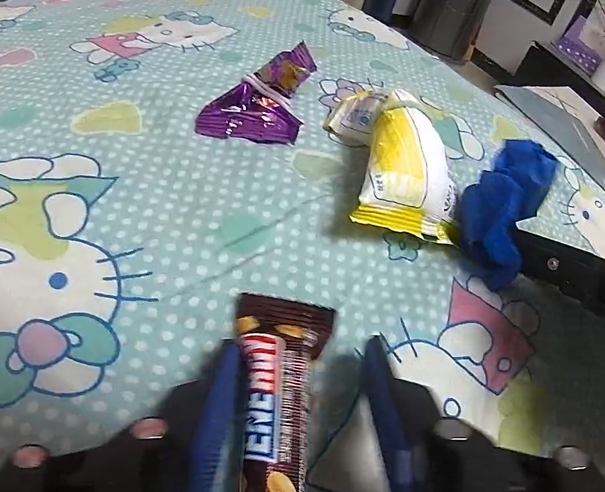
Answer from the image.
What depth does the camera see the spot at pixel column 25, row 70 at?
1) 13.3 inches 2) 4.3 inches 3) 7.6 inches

3

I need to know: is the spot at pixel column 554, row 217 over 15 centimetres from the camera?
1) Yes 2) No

1

